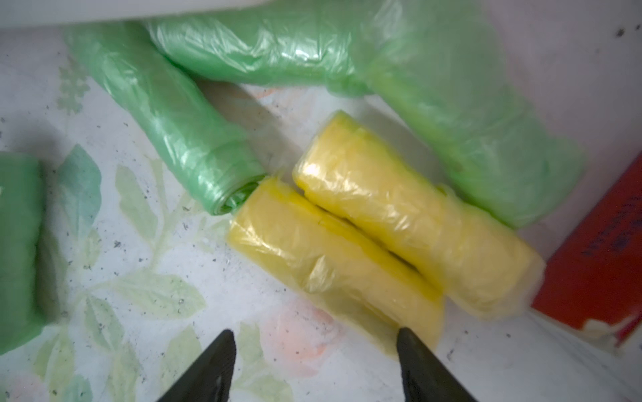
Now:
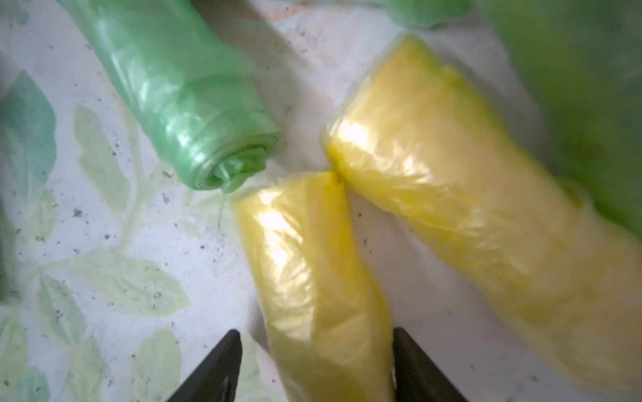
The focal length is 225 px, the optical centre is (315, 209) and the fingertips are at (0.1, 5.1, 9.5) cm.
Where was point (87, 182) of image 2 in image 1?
[125, 220]
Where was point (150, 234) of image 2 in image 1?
[174, 254]
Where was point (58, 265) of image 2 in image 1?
[101, 286]
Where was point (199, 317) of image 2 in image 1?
[214, 315]
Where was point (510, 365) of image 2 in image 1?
[447, 323]
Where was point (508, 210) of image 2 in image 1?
[406, 204]
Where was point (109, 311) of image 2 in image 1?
[143, 318]
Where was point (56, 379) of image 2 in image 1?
[97, 382]
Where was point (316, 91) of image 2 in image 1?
[289, 142]
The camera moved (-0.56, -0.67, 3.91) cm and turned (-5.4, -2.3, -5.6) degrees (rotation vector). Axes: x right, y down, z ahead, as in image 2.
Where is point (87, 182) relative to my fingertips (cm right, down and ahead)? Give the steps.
Match in image 1: (125, 220)
Lens distortion: small
Corrected for the turn = (125, 220) rotated by (5.4, 2.3, 5.6) degrees = (140, 181)
Disparity in x = 140 - 87 = 53 px
Pixels from centre = 140 - 315 = -175 px
Depth = (focal length * move right - pixels from centre * move ahead) / disparity = (225 * (-0.56) - (-175) * 3.91) / 53 = (-126 - (-684.25)) / 53 = 558.25 / 53 = 10.5 cm
Right of the camera = (x - centre x) * depth / focal length = (87 - 315) * 10.5 / 225 = -10.6 cm
Down from the camera = (y - centre y) * depth / focal length = (182 - 209) * 10.5 / 225 = -1.3 cm
From the fingertips = (right, down, depth) - fingertips = (-10.6, -1.3, 10.5) - (0.1, 5.1, 9.5) = (-10.7, -6.4, 1.0) cm
Is that point where the fingertips would close? no
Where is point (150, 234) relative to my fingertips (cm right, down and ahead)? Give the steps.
Match in image 1: (174, 254)
Lens distortion: small
Corrected for the turn = (174, 254) rotated by (5.4, 2.3, 5.6) degrees = (185, 219)
Disparity in x = 185 - 150 = 35 px
Pixels from centre = 185 - 315 = -130 px
Depth = (focal length * move right - pixels from centre * move ahead) / disparity = (225 * (-0.56) - (-130) * 3.91) / 35 = (-126 - (-508.3)) / 35 = 382.3 / 35 = 10.9 cm
Right of the camera = (x - centre x) * depth / focal length = (150 - 315) * 10.9 / 225 = -8.0 cm
Down from the camera = (y - centre y) * depth / focal length = (234 - 209) * 10.9 / 225 = 1.2 cm
From the fingertips = (right, down, depth) - fingertips = (-8.0, 1.2, 10.9) - (0.1, 5.1, 9.5) = (-8.1, -3.9, 1.4) cm
Is that point where the fingertips would close? no
